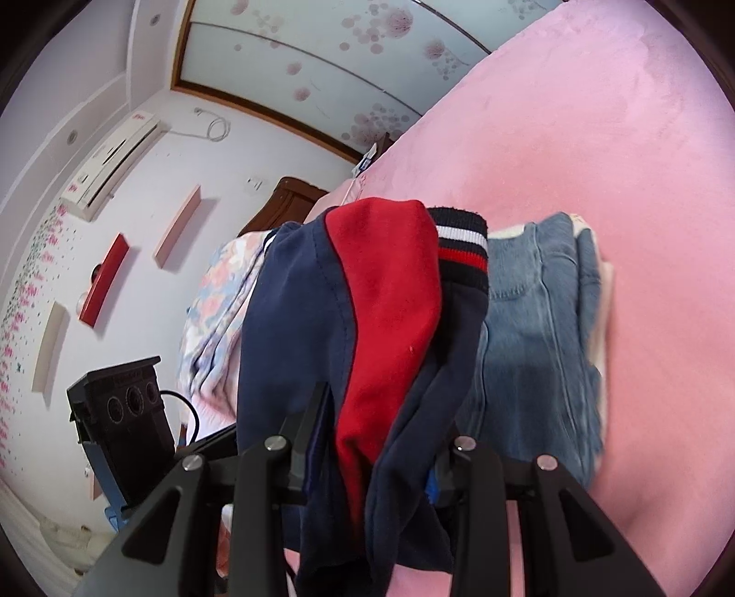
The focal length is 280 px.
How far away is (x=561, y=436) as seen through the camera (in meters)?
0.147

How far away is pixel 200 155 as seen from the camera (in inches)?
55.56

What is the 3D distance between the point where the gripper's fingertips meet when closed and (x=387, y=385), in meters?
0.045

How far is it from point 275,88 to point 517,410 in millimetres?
2344

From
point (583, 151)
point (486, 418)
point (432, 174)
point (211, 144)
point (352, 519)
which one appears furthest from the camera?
point (211, 144)

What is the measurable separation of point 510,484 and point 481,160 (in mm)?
656

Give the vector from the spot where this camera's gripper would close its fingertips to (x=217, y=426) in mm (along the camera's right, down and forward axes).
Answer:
(-376, 235, 453)

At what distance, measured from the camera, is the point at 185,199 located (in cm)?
121.0

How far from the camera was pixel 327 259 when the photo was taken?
0.347ft

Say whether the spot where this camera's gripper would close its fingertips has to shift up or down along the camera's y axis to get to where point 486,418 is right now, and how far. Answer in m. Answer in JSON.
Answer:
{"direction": "down", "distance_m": 0.057}

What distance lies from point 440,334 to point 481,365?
0.190 meters

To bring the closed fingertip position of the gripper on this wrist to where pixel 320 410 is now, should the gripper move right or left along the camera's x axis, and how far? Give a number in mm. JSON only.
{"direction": "left", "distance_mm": 19}

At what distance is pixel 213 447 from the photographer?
17.2 centimetres

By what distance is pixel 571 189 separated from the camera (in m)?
0.300

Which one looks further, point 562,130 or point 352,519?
point 562,130

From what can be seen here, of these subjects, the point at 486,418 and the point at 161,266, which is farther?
the point at 161,266

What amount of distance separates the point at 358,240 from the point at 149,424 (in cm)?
19.9

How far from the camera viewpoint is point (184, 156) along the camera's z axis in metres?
1.350

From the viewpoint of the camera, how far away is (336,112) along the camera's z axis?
1.685m

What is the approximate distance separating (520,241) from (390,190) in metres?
0.851

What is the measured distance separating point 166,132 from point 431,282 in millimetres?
2292

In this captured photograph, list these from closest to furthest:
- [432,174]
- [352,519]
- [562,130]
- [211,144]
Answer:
[352,519], [562,130], [432,174], [211,144]

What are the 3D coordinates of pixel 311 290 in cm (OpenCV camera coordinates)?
(-2.3, -1.1, 11.1)

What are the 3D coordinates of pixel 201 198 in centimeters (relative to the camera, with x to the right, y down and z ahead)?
(-102.2, -72.2, 138.6)

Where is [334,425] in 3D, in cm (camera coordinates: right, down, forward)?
(-1.3, 4.0, 9.8)

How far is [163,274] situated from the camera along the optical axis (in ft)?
3.951

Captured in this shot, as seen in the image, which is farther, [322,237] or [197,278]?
[197,278]
